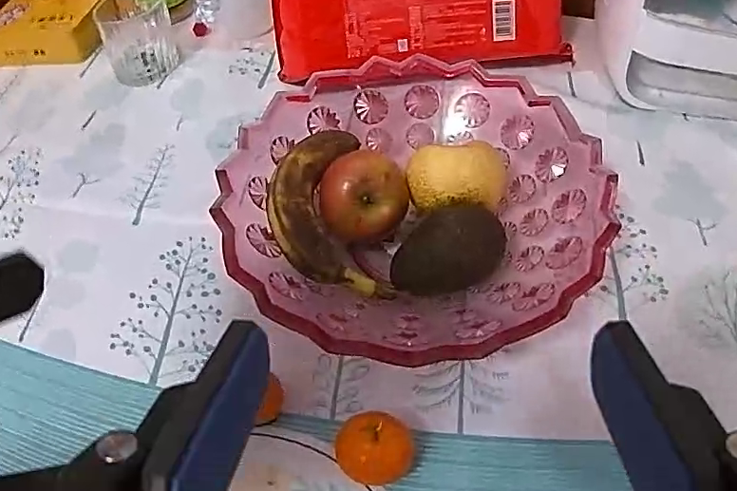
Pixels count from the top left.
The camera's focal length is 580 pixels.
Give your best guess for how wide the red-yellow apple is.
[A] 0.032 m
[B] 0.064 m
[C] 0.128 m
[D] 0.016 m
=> B
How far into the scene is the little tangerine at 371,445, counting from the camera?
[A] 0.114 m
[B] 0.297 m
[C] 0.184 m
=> B
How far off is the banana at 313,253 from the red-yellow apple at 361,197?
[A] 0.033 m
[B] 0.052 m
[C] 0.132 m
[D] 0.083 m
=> B
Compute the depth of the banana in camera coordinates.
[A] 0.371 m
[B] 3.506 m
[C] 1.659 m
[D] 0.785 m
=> A
